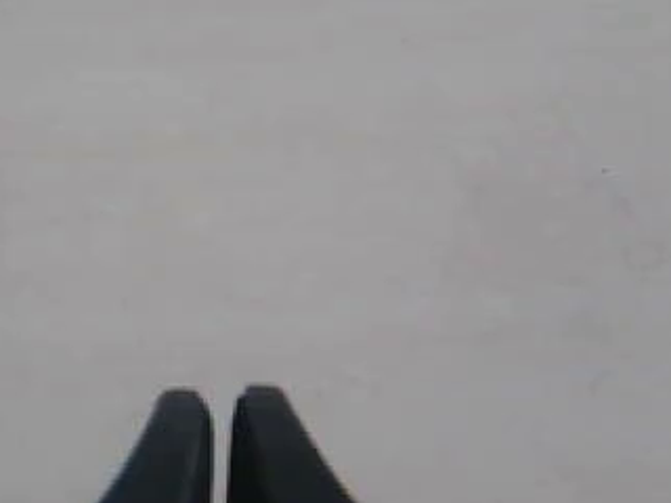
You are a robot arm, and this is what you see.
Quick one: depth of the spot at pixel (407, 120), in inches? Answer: About 18.9 inches.
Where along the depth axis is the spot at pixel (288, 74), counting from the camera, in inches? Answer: 20.2 inches, roughly.
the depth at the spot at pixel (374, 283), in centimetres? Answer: Roughly 39.2 centimetres from the viewpoint.
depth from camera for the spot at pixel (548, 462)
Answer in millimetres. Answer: Roughly 331 millimetres from the viewpoint.
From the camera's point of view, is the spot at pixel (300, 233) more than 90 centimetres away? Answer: nope
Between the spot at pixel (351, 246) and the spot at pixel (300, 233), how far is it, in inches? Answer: Around 0.8 inches, point to point.
